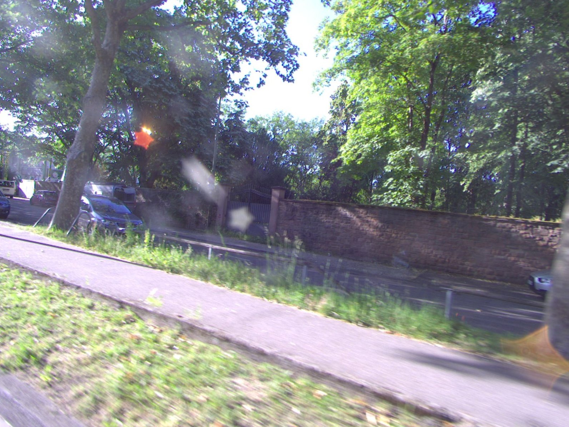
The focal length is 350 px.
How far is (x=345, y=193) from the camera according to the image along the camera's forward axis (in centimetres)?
3113

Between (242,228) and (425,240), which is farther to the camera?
(242,228)

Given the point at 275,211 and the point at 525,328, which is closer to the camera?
the point at 525,328

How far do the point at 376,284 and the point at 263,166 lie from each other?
25830mm

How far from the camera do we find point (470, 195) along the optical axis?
34635 millimetres

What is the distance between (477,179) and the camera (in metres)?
33.9

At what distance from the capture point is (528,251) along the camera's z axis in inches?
540

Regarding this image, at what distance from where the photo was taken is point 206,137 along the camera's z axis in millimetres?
29326

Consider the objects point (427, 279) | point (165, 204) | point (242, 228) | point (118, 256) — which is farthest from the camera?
point (165, 204)

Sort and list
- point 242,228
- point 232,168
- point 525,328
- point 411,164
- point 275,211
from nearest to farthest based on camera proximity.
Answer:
point 525,328 < point 411,164 < point 275,211 < point 242,228 < point 232,168

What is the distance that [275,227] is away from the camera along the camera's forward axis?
65.3 ft

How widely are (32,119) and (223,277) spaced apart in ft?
119

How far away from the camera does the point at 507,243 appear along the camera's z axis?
1407cm

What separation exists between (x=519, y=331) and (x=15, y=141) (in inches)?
1477

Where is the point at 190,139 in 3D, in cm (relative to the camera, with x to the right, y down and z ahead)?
(-877, -663, 3273)

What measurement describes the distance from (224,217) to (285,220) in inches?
194

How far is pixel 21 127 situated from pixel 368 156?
100 feet

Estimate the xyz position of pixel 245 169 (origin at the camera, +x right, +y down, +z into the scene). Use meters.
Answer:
(-3.60, -3.94, 32.73)

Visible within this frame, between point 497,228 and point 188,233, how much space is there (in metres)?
17.0

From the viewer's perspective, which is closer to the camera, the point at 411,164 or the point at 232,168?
the point at 411,164

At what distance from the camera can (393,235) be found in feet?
53.0

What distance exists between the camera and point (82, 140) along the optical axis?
35.6 ft

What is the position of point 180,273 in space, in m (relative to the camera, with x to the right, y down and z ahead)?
(-2.08, 1.16, 6.98)
